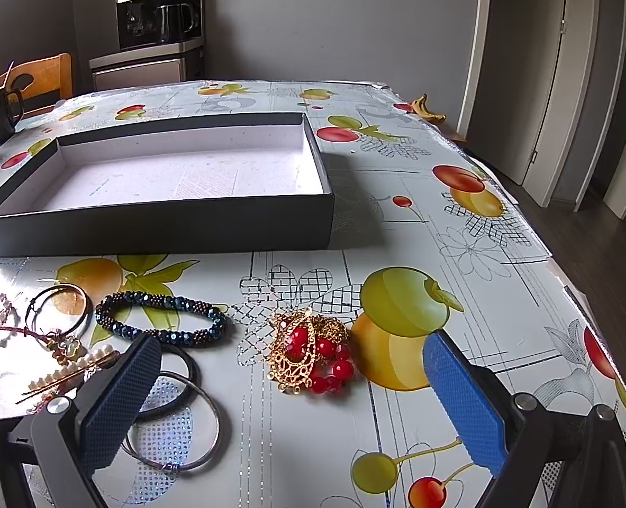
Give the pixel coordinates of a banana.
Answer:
(419, 108)

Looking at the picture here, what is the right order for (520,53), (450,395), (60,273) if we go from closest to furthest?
(450,395) → (60,273) → (520,53)

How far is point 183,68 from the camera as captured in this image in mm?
972

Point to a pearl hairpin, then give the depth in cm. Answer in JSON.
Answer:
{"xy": [74, 373], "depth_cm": 12.4}

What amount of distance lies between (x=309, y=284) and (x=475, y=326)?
0.338 ft

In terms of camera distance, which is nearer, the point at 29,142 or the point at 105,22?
the point at 29,142

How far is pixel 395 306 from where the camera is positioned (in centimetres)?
18.2

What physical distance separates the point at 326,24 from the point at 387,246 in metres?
1.376

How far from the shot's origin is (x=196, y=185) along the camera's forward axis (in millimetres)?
263

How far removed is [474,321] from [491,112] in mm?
2195

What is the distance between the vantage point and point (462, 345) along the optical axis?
6.35 inches

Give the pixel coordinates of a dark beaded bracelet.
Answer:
[164,317]

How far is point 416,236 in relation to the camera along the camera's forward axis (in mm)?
234

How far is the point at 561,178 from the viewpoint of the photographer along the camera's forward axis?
173.8 cm

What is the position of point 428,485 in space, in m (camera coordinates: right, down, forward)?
(0.050, 0.097, 0.106)

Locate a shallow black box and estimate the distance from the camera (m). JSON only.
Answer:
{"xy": [156, 230], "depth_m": 0.187}

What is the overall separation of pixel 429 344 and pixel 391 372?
0.156ft

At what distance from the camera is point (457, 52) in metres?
1.250

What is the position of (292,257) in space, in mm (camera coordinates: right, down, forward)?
(-13, 2, 208)

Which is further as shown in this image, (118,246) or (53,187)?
(53,187)

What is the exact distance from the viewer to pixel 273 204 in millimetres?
186
